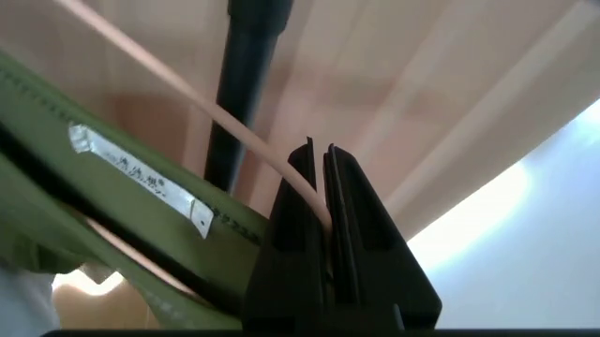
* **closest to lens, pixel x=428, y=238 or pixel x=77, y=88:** pixel x=77, y=88
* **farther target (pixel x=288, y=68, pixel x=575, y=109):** pixel x=575, y=109
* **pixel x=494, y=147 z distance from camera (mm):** 612
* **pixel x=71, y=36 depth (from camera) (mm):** 370
